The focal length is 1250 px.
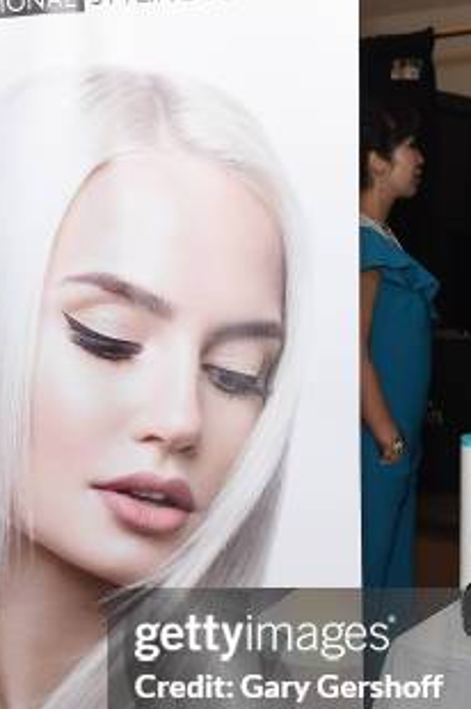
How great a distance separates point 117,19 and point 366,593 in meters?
1.24

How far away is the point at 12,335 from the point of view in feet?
5.80

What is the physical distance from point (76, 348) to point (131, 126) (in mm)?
315

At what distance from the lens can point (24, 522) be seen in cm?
181

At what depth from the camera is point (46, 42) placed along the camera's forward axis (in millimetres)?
1715

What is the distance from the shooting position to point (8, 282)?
5.78ft

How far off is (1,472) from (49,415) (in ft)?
0.37

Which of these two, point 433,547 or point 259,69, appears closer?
point 259,69

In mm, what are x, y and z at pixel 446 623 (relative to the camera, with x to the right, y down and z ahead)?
(315, 400, 1845)

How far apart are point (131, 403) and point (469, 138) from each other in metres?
4.08

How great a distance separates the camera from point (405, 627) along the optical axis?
6.22 ft

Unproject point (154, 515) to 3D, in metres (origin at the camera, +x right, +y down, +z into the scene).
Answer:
(-0.12, 0.23, 1.78)

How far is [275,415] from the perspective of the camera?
176 cm

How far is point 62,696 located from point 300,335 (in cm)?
66

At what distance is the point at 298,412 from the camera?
1763 mm

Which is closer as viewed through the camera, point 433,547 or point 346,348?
point 346,348

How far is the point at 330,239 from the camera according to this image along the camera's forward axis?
5.66 feet

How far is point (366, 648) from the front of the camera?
1949 millimetres

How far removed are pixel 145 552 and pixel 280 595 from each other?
21cm

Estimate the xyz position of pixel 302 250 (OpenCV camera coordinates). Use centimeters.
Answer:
(9, -14, 173)

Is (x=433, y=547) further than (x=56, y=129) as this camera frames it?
Yes
